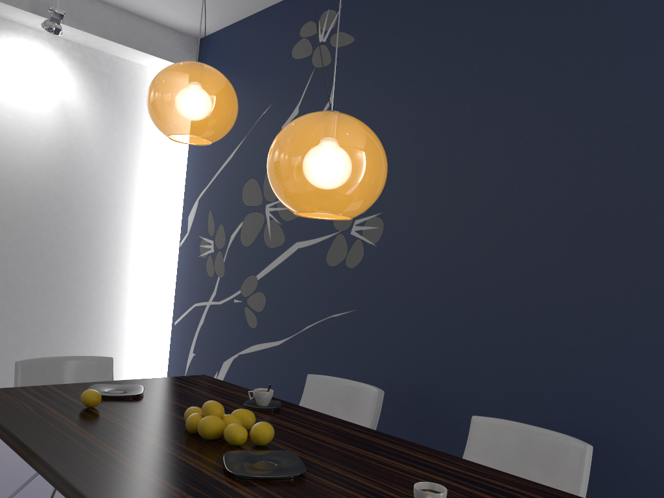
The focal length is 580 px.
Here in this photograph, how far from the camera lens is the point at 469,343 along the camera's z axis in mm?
3038

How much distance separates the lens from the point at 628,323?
8.17 ft

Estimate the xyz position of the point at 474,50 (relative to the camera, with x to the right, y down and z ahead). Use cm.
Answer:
(79, -110, 319)

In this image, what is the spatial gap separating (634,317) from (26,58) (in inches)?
187

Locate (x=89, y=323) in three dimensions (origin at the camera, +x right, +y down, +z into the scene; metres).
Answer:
(-2.14, 0.65, 5.06)

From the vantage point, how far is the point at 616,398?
8.19ft

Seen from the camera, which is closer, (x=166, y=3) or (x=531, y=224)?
(x=531, y=224)

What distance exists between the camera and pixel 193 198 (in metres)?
5.21

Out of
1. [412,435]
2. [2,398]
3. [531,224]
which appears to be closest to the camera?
[2,398]

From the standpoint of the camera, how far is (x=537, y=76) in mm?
2905

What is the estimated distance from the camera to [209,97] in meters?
2.17

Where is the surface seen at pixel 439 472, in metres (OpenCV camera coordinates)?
(0.33, 0.68, 1.76)

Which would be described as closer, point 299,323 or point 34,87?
point 299,323

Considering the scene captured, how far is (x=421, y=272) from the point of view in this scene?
3307 mm

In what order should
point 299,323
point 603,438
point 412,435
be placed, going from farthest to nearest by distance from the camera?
point 299,323, point 412,435, point 603,438

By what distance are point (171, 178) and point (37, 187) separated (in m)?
1.22

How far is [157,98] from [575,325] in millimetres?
2061

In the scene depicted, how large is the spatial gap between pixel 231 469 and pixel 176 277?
168 inches

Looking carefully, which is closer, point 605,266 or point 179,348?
point 605,266

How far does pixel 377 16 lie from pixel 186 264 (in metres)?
2.73

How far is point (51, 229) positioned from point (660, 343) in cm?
448

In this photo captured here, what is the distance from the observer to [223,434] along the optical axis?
198 centimetres

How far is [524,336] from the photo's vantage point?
283 centimetres
